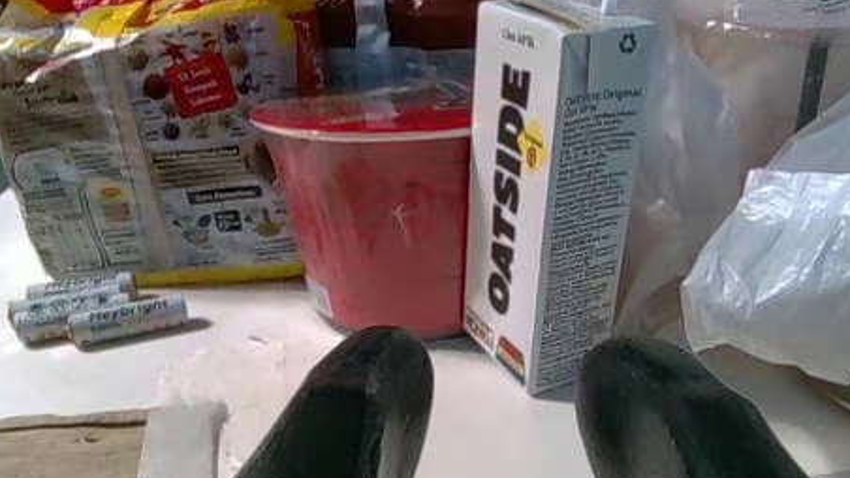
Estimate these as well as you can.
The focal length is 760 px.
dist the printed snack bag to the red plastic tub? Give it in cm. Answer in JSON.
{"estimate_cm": 13.6}
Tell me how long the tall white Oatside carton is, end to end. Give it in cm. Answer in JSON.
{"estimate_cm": 12.4}
